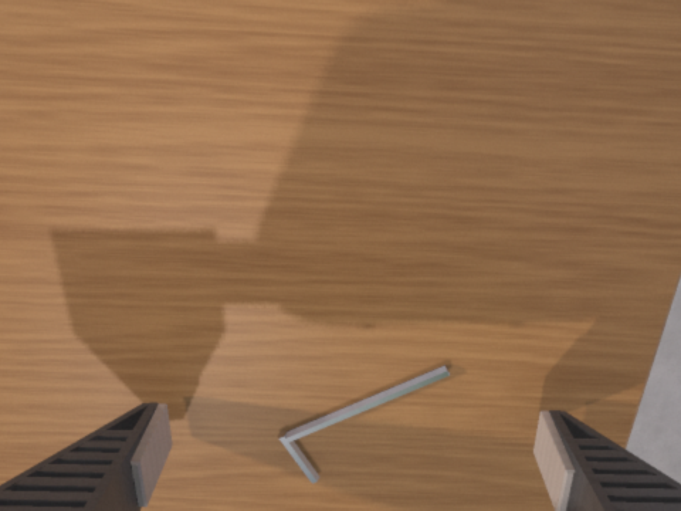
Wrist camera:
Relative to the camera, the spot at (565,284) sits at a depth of 14 centimetres.
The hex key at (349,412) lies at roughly 15 centimetres from the camera.
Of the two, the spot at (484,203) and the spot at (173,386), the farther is the spot at (173,386).
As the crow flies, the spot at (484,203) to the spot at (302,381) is 6 centimetres.
